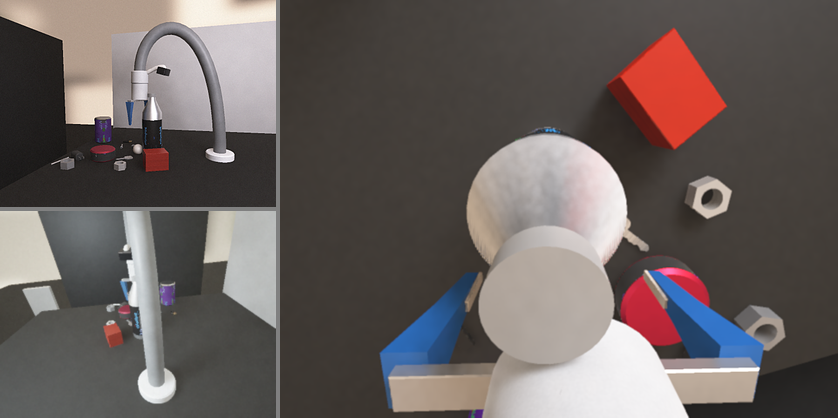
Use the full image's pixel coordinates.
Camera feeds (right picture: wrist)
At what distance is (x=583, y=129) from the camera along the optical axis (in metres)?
0.270

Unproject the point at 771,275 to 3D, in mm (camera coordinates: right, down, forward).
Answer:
(223, 69, 317)

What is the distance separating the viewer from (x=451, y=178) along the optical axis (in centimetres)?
27.8

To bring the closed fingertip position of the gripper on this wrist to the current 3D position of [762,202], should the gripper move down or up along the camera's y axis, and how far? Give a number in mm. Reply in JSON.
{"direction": "up", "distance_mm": 45}

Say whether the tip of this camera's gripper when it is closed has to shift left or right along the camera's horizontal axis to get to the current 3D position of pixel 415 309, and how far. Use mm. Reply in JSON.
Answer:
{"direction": "left", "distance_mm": 152}

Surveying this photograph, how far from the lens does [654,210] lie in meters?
0.293

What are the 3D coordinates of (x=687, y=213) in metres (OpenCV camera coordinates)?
(0.125, 0.004, 0.295)

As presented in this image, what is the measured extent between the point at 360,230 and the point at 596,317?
296 millimetres

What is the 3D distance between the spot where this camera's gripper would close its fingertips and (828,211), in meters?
0.290

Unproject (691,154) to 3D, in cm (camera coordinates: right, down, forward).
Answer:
(12.2, -5.0, 27.9)

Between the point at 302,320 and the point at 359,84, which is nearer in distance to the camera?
the point at 359,84

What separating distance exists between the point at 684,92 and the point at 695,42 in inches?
2.85

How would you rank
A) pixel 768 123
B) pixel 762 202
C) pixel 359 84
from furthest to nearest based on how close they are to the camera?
pixel 762 202
pixel 768 123
pixel 359 84

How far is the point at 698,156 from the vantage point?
11.03 inches

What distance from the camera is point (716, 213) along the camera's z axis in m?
0.278

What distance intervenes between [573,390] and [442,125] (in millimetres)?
251

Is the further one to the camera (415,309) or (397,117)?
(415,309)

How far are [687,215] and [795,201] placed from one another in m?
0.106

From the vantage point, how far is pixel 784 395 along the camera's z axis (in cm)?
66.0

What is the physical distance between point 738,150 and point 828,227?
0.130m

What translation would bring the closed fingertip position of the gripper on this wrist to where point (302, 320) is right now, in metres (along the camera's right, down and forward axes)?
(-0.267, 0.076, 0.132)

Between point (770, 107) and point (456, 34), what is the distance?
0.278 metres

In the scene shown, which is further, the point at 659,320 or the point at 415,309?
the point at 415,309

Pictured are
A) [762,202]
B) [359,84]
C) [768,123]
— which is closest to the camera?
[359,84]

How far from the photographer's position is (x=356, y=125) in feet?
0.860

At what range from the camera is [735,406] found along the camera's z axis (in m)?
0.673

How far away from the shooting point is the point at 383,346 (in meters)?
0.326
